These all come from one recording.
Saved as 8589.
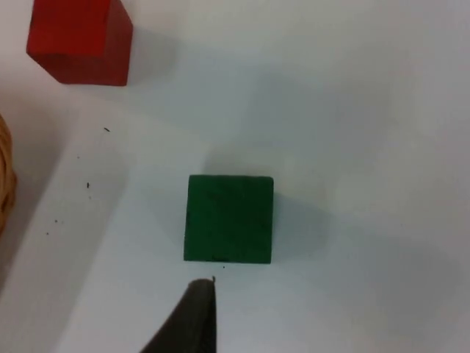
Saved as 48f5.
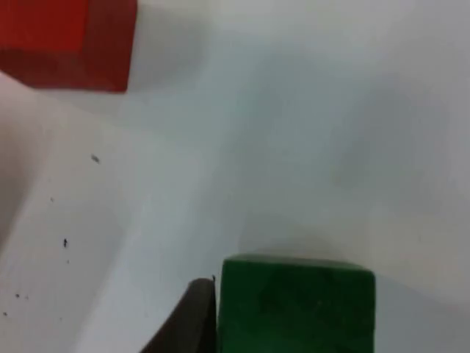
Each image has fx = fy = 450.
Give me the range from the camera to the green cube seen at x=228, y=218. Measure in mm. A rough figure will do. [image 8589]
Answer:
246mm
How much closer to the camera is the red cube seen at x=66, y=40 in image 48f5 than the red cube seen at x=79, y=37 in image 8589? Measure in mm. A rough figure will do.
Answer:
106mm
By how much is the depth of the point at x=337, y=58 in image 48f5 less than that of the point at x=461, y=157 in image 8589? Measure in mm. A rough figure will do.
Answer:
88mm
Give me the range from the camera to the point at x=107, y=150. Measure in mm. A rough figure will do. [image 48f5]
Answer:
212mm
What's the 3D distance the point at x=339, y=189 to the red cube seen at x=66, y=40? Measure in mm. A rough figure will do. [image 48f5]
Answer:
126mm
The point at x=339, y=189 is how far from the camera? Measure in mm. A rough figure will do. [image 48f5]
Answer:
200mm
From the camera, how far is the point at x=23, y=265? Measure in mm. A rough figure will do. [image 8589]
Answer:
301mm
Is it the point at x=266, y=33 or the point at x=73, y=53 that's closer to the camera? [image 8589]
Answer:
the point at x=73, y=53
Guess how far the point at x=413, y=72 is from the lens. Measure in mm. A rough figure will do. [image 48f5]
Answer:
205mm
